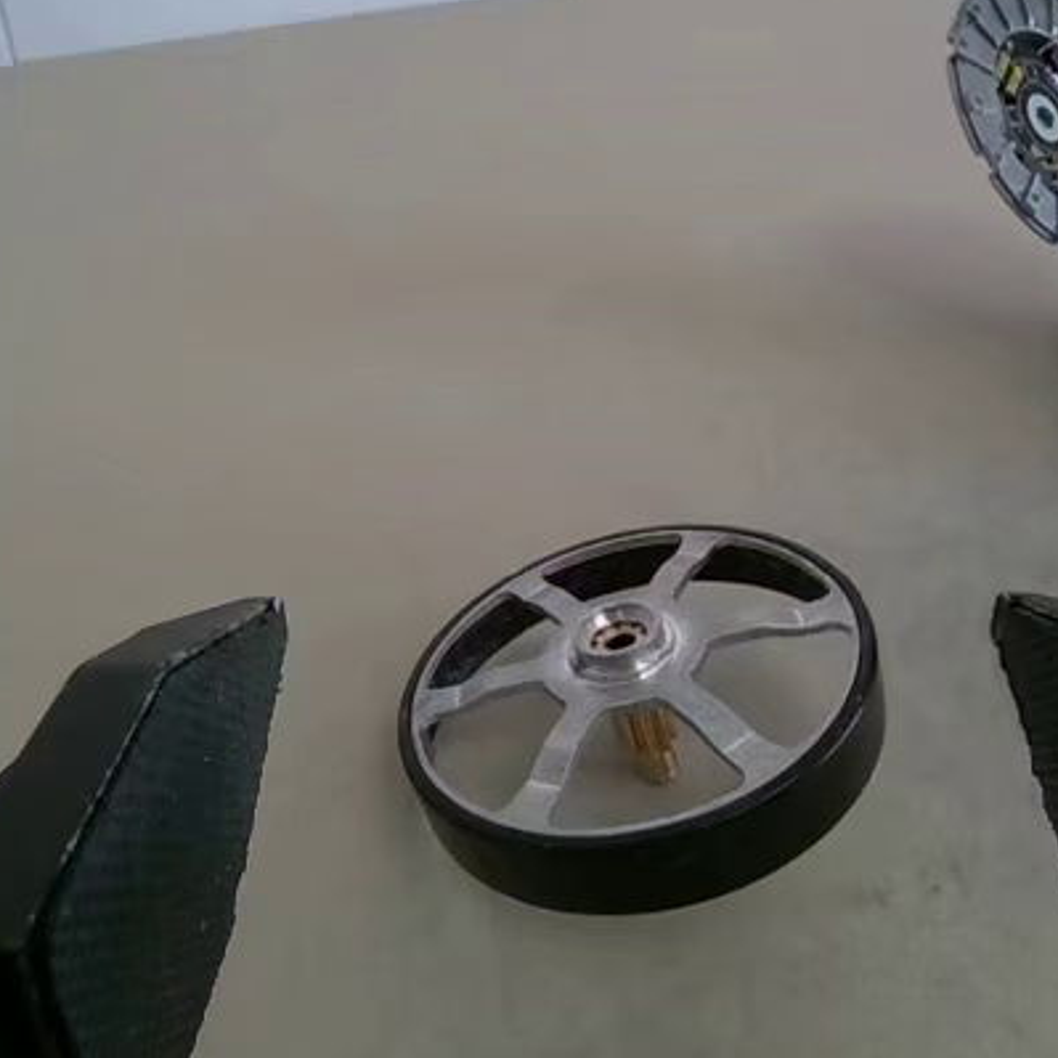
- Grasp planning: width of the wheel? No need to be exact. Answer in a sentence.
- The span of the wheel from edge to edge is 0.07 m.
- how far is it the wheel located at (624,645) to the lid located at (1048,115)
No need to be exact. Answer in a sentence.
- The straight-line distance between the wheel located at (624,645) and the lid located at (1048,115) is 0.20 m.
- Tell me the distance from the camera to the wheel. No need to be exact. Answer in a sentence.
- Looking through the camera, the wheel is about 0.18 m away.
